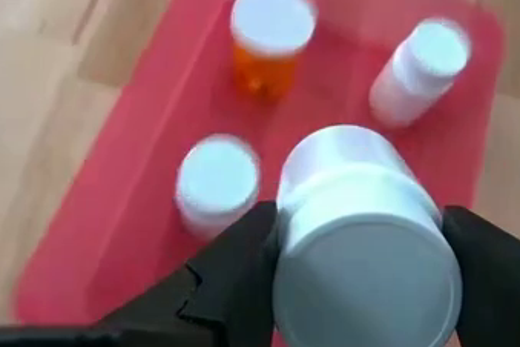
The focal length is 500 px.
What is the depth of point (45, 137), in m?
0.289
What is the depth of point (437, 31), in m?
0.281
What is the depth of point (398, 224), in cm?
9.2
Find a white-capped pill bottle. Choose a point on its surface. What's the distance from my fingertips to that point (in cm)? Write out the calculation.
Where the fingertips would meet: pixel (369, 233), depth ≈ 11.0 cm
White-capped pill bottle: pixel (364, 266), depth ≈ 9.3 cm
Forward = object depth - fingertip depth = 9.3 - 11.0 = -1.7 cm
Right of the fingertips ≈ -0.2 cm
Down from the fingertips ≈ 0.3 cm
Total distance = √(forward² + right² + down²) = √((-1.7)² + (-0.2)² + 0.3²) = 1.7 cm
